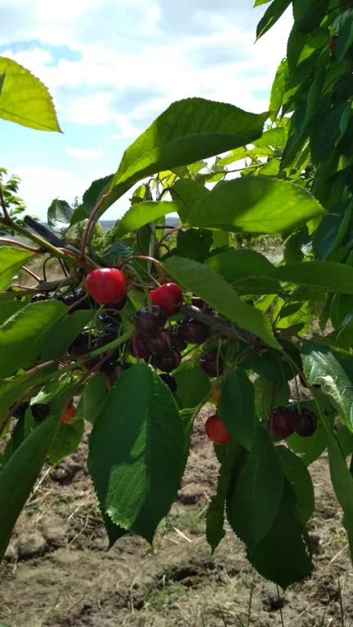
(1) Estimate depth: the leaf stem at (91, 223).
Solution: 22.0 in
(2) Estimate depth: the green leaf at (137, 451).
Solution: 19.7 in
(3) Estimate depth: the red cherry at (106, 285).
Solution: 21.3 in
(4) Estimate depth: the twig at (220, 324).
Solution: 24.3 in
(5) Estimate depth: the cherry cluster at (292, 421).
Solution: 26.7 in
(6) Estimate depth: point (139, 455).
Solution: 19.6 in
